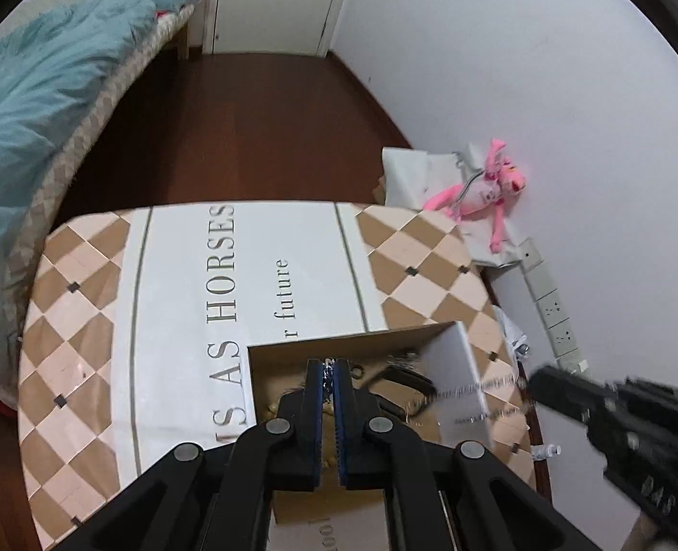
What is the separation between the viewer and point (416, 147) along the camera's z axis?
116.3 centimetres

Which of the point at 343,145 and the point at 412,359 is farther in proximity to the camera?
the point at 343,145

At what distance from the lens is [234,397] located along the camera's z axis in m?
0.22

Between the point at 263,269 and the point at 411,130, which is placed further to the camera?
the point at 411,130

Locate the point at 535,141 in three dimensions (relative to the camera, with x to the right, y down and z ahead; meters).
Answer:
(0.556, -0.382, 0.632)

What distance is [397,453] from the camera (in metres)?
0.07

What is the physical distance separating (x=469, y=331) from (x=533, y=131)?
2.281 ft

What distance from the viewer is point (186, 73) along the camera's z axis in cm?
128.9

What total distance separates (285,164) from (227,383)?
96.2cm

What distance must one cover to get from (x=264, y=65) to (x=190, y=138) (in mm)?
987

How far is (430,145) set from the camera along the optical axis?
1.07 meters

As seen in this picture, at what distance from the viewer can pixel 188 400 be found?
20.5 centimetres

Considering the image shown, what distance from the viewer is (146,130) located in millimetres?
959

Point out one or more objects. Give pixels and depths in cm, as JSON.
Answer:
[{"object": "box", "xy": [467, 363], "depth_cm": 21.9}]

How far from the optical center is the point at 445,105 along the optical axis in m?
0.94

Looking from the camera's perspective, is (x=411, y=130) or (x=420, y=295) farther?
(x=411, y=130)

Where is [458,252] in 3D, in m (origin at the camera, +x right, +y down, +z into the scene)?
(0.163, -0.033, 0.381)

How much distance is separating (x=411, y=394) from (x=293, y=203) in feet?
0.82
